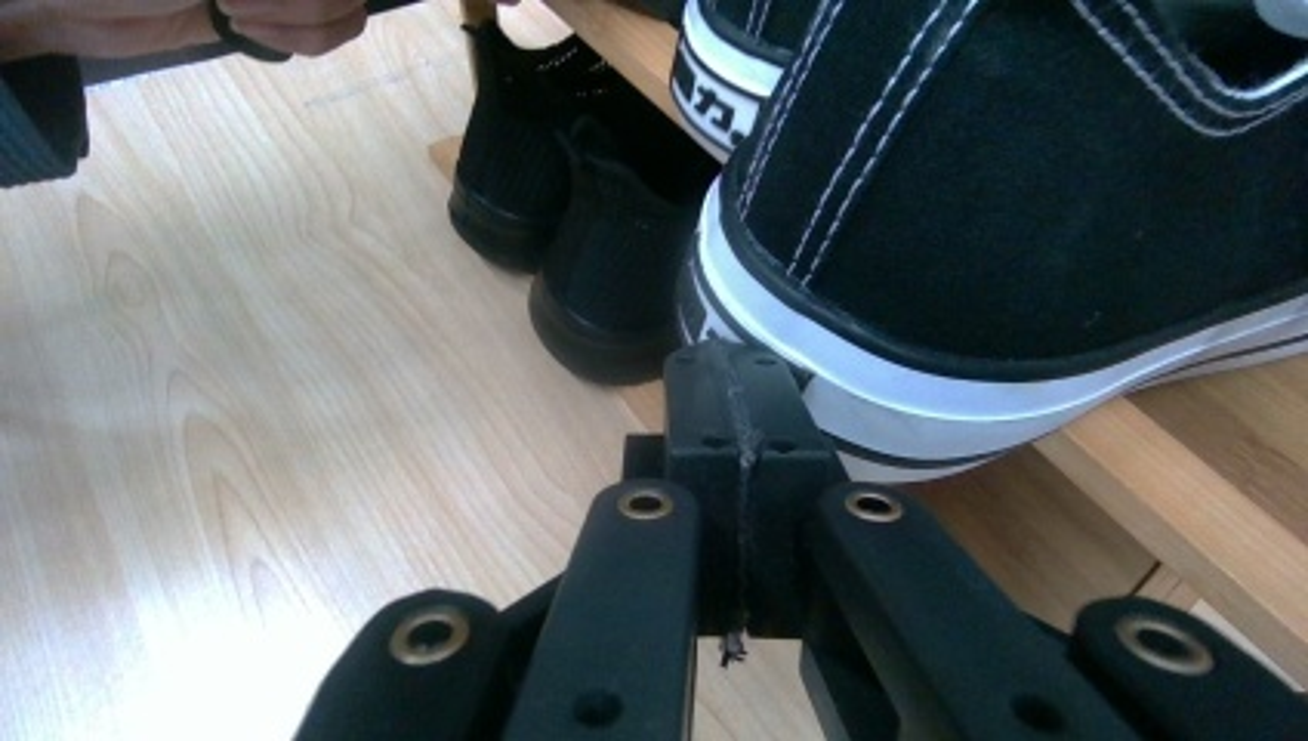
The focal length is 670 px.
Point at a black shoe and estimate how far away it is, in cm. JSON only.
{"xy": [538, 84], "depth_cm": 30.6}
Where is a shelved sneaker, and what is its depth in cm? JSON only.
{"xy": [1001, 301], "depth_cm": 11.8}
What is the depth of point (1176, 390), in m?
0.153
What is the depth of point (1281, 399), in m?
0.154
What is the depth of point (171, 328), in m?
0.352
